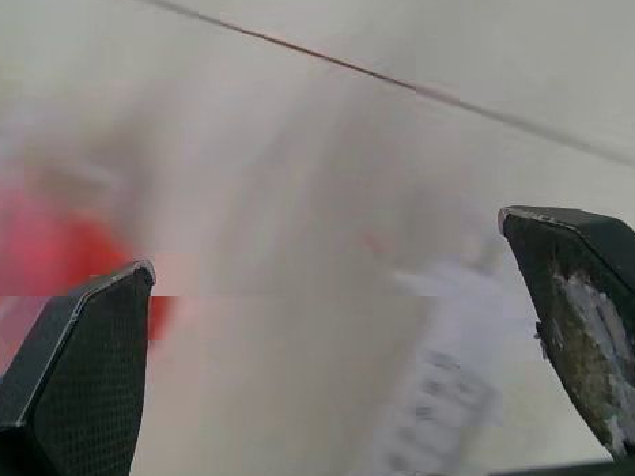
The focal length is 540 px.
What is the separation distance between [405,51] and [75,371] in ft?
0.736

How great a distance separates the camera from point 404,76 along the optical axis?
0.813 feet

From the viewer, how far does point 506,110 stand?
240 mm

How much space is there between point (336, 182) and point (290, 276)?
46mm

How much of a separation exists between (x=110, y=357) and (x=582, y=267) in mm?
69

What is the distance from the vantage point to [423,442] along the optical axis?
186 mm

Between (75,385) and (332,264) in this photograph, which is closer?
(75,385)

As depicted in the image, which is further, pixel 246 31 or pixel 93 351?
pixel 246 31

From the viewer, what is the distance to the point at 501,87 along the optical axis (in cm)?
24.4

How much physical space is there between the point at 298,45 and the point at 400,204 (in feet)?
0.312

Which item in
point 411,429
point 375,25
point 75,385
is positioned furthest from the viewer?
point 375,25

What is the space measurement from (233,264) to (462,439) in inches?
4.26

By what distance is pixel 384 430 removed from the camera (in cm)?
19.0

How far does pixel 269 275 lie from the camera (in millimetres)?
218

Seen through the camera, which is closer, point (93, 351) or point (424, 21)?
point (93, 351)

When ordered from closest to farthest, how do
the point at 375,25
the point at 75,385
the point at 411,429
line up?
the point at 75,385 < the point at 411,429 < the point at 375,25

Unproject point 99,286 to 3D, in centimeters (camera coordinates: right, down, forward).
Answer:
(-3.4, 0.8, 8.2)

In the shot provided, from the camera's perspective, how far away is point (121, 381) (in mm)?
79

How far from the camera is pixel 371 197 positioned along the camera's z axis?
229 mm

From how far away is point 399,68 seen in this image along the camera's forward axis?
0.250 meters

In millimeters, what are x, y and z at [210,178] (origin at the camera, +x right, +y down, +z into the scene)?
(-48, -26, 236)

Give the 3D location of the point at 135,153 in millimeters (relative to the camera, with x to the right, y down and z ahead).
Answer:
(-84, -39, 241)

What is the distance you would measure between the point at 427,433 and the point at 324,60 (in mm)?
168
